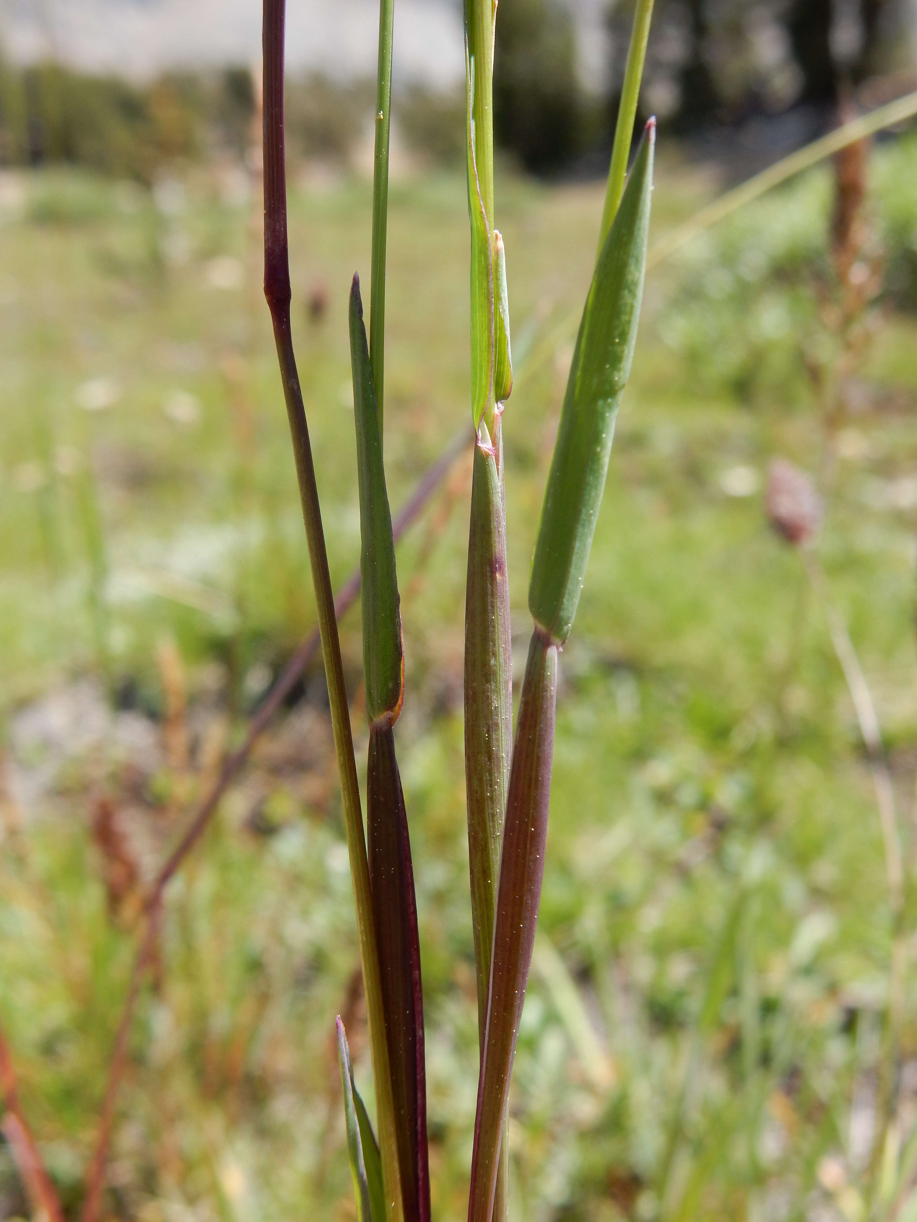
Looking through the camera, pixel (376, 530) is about 10 centimetres away.
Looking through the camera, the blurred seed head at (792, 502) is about 29 centimetres away.
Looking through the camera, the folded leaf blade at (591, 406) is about 9 centimetres away.
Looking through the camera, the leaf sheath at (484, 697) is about 10 centimetres away.
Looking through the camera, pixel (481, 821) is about 10 centimetres away.
